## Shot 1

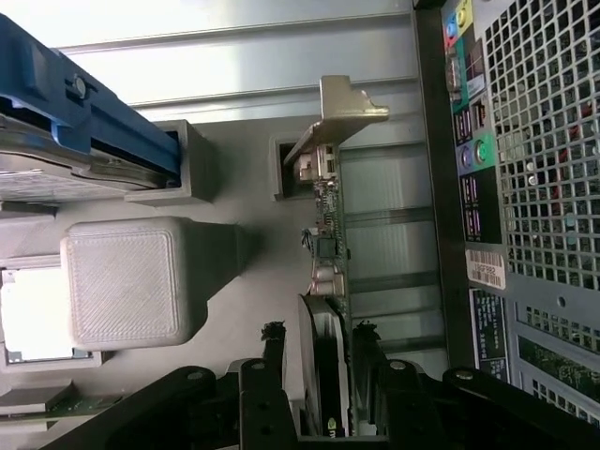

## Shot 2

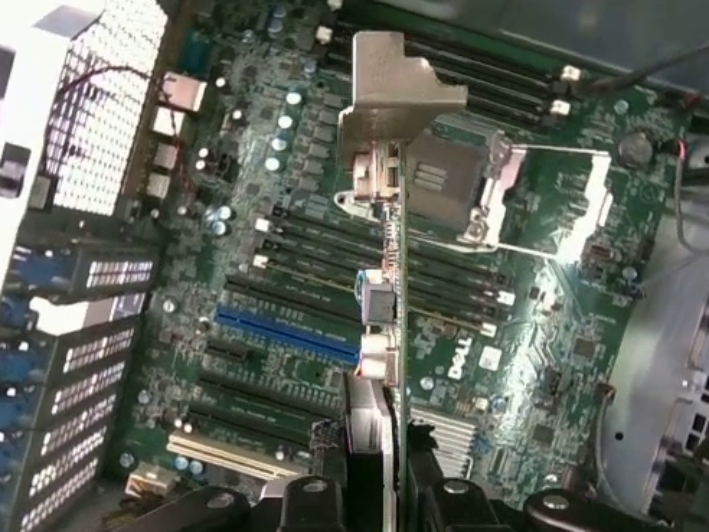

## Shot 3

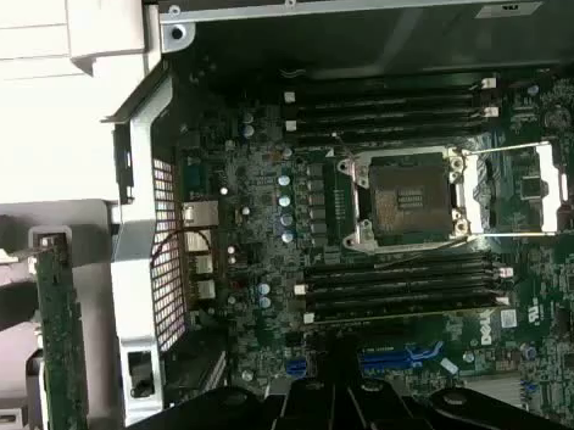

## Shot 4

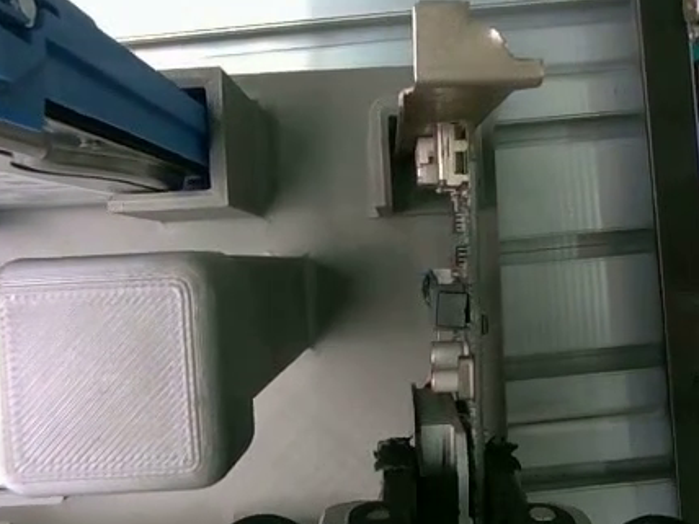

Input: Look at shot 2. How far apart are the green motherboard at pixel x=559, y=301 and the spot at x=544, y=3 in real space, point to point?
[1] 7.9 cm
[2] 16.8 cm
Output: 2
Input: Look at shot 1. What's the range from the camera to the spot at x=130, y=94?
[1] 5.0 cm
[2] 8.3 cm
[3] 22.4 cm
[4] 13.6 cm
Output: 3
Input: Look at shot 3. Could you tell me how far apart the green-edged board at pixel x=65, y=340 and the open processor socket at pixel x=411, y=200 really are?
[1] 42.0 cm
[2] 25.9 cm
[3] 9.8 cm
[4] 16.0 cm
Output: 2
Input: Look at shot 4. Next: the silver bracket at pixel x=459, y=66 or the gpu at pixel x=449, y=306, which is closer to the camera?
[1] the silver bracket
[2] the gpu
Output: 1
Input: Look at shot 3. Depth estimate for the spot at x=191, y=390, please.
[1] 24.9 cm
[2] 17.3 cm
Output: 1
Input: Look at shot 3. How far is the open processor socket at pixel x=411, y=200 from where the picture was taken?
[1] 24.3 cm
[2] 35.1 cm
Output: 2
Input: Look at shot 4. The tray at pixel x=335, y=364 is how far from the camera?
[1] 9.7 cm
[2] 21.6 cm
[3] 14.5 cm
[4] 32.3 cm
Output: 2
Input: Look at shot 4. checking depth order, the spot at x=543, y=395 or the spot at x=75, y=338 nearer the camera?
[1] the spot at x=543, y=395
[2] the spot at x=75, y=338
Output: 2
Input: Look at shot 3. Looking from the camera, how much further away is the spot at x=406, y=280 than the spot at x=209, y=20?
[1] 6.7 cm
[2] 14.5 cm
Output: 2
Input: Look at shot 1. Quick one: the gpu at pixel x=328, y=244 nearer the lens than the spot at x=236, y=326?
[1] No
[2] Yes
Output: 2
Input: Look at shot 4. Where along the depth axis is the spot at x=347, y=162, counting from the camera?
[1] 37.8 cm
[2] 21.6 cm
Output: 2
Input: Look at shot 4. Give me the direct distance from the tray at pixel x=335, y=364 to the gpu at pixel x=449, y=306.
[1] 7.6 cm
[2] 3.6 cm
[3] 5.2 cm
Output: 1
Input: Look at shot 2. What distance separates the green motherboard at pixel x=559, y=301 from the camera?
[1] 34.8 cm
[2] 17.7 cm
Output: 1
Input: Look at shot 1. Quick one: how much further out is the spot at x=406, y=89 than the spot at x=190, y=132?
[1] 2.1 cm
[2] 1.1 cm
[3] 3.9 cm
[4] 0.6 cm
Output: 3
